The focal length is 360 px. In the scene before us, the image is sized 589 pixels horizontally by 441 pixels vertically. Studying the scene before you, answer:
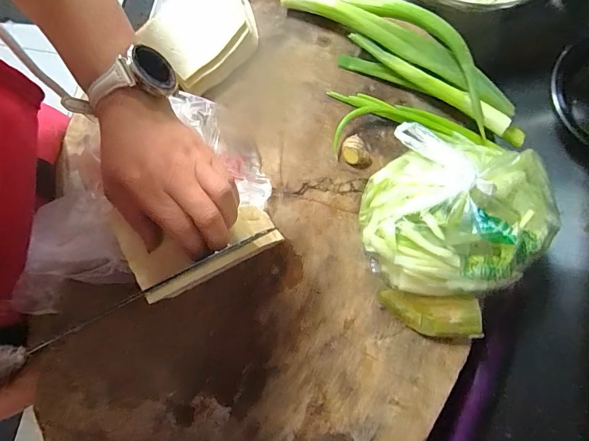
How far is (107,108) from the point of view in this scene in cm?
25.7

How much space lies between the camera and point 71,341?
0.33 metres

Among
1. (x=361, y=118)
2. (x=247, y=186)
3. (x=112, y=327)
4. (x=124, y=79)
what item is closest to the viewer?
(x=124, y=79)

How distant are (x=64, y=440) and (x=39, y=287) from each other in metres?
0.14

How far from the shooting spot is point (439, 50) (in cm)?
35.5

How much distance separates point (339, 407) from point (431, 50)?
35.2cm

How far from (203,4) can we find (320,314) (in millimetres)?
499

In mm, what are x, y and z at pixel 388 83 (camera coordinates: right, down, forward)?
(100, -147, 384)

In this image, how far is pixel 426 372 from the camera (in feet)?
1.05

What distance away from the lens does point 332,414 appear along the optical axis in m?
0.32

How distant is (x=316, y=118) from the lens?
1.243ft

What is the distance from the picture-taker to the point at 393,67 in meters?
0.37

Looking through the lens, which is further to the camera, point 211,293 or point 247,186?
point 211,293

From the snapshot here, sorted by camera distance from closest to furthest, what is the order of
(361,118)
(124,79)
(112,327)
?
(124,79) → (112,327) → (361,118)

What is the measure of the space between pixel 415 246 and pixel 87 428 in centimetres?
32.6

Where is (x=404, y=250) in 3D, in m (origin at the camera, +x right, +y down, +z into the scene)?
(0.091, 0.025, 0.295)

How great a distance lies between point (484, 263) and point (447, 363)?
0.10 m

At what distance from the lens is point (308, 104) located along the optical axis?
383 mm

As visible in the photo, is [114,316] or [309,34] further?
[309,34]

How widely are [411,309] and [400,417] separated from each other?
0.10 meters

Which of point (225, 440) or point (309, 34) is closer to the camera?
point (225, 440)

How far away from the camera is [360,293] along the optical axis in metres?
0.34

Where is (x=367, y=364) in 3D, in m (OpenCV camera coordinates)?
(0.066, 0.131, 0.328)
